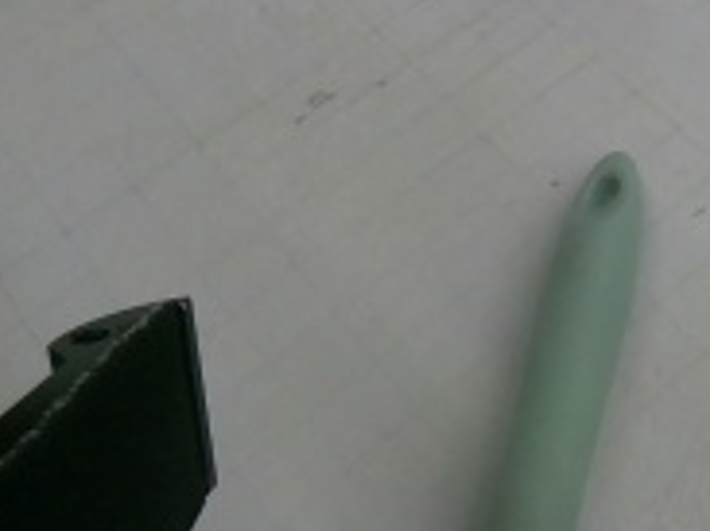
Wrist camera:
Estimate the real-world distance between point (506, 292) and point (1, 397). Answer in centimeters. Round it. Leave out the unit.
14
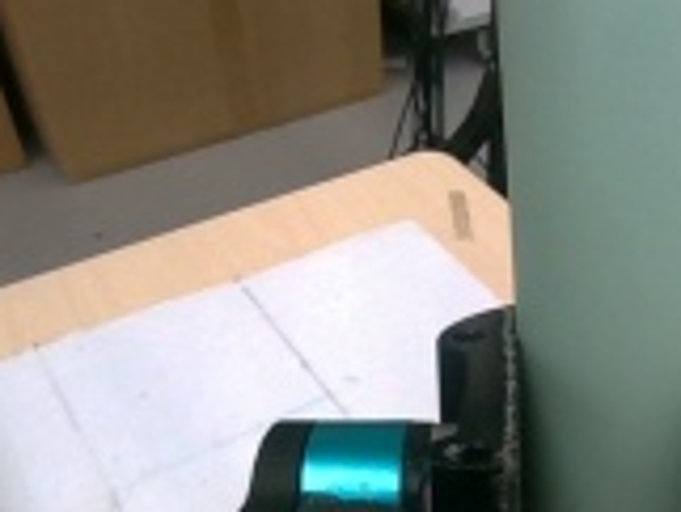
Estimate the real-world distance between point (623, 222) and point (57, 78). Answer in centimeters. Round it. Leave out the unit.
194
